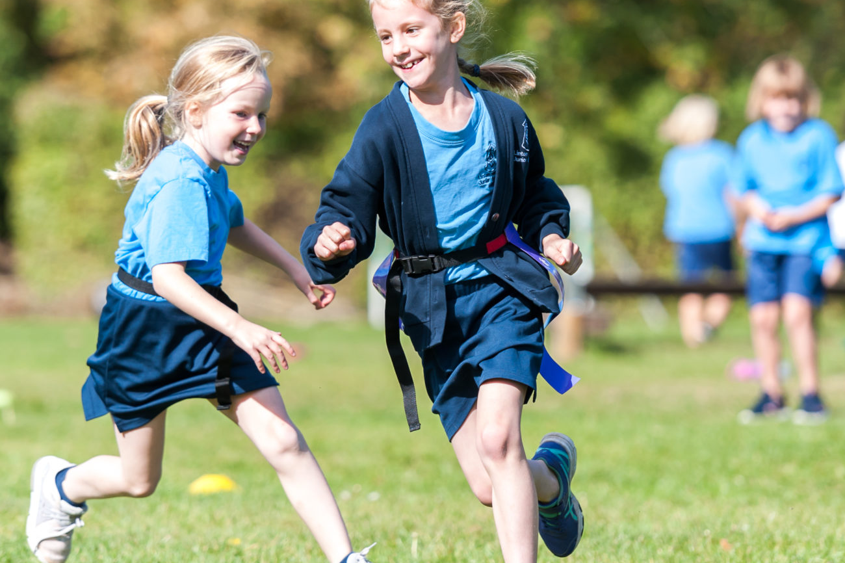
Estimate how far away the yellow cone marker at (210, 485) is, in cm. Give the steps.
Edge pixels: (188, 490), (236, 484)
True size across the line of sight ≈ 20.8 cm
Size in the image = √((236 - 188)² + (490 - 484)²) = 48 px
Focal length ≈ 2910 px
Distance = focal length × true size / size in the image = 2910 × 20.8 / 48 = 1261.0 cm
